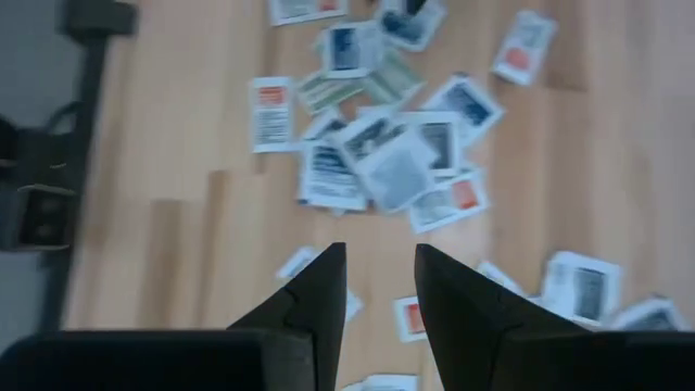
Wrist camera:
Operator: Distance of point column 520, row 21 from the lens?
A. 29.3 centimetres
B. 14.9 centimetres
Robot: A. 29.3 centimetres
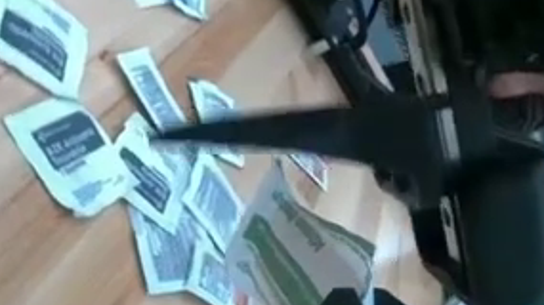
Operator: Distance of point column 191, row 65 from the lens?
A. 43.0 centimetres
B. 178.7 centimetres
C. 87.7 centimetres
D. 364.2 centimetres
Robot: A. 43.0 centimetres
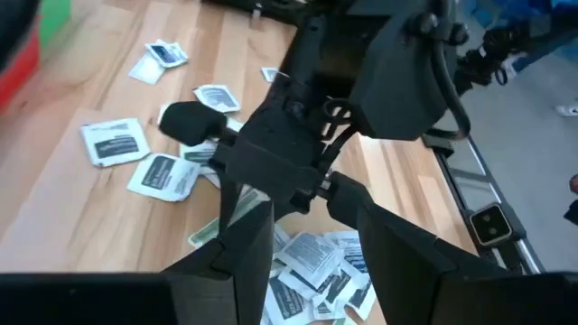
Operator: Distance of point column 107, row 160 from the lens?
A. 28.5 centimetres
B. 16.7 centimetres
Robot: A. 28.5 centimetres
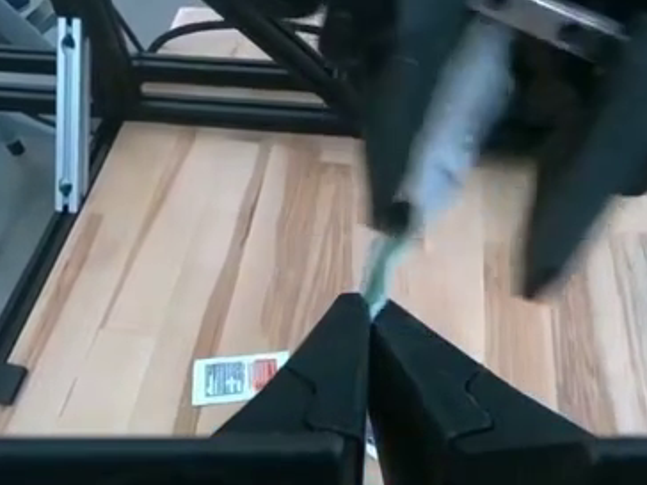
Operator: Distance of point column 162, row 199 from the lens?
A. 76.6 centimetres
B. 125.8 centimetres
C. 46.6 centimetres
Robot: C. 46.6 centimetres
